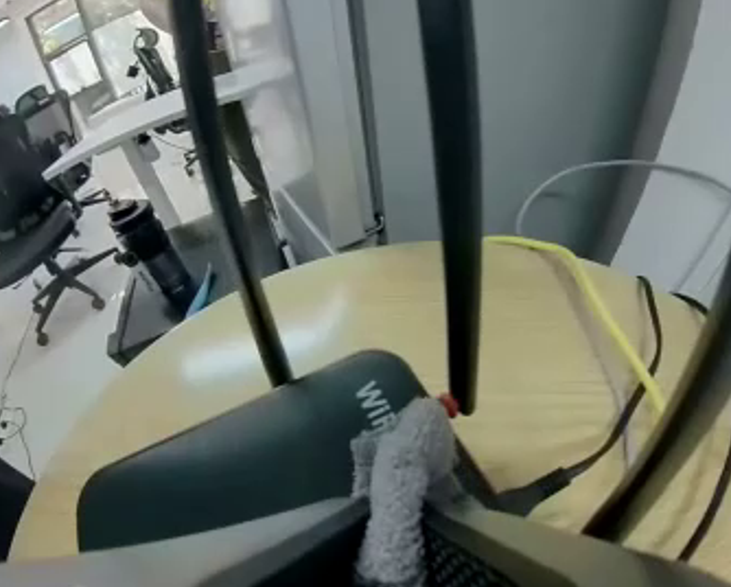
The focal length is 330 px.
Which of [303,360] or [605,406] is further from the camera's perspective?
[303,360]

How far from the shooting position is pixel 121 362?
57.1 cm

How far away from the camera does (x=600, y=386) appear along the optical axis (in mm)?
165

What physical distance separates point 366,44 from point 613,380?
300 mm

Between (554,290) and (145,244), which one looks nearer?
(554,290)

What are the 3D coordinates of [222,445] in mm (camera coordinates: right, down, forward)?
(-62, 63, 125)

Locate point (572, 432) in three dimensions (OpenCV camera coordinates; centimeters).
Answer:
(11.2, 7.3, 14.9)

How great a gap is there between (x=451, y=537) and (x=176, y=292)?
716mm

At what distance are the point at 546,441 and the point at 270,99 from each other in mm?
415

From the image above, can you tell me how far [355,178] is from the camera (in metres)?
0.303

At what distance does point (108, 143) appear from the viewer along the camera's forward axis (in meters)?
0.690

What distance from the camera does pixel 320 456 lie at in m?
0.118

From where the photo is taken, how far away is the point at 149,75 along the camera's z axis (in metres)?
2.121

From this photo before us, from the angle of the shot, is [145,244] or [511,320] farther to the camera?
[145,244]

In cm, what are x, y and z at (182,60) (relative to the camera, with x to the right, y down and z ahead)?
(-4.8, -6.2, 7.4)

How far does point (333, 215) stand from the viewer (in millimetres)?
315

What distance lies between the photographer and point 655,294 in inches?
8.17

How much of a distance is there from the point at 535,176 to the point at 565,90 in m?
0.117

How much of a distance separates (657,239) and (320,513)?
1.291ft

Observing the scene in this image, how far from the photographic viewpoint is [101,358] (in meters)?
1.242

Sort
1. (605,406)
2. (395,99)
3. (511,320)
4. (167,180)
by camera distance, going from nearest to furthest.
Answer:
(605,406) < (511,320) < (395,99) < (167,180)

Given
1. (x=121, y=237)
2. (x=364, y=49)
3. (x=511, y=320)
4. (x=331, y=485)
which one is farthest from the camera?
(x=121, y=237)

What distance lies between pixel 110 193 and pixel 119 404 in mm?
3312
